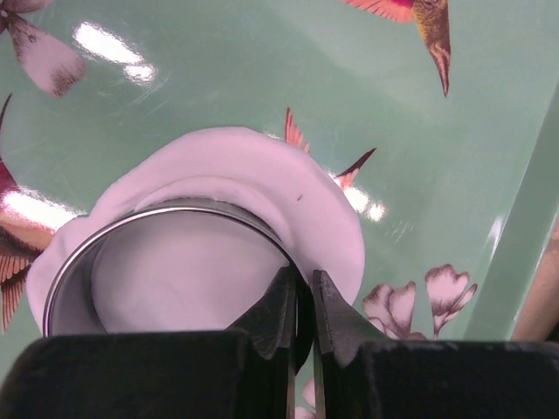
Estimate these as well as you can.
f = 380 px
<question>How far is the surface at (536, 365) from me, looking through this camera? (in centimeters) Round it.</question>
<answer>Estimated at 3 centimeters.</answer>
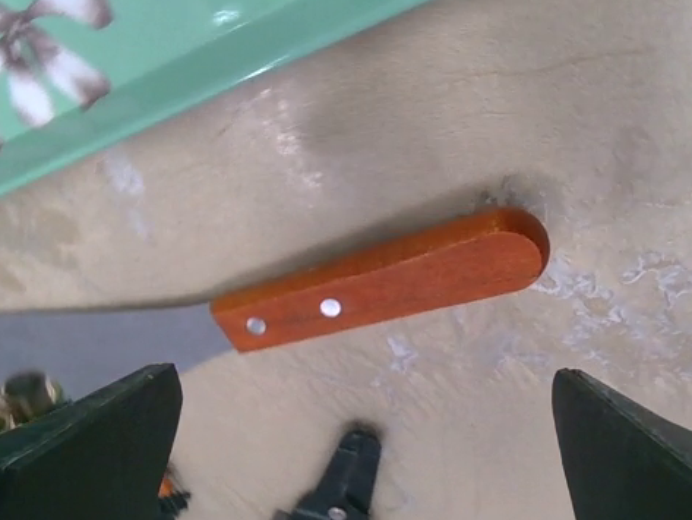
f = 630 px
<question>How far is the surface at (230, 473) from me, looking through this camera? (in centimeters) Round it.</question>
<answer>Estimated at 29 centimeters.</answer>
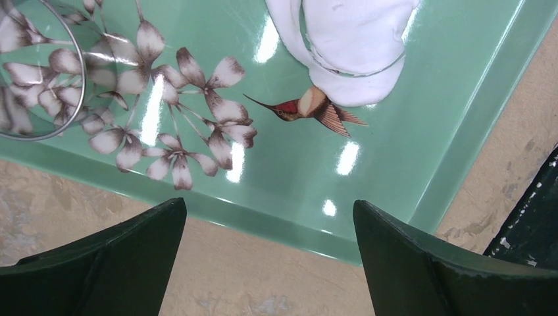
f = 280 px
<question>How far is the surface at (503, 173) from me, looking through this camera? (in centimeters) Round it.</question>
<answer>Estimated at 21 centimeters.</answer>
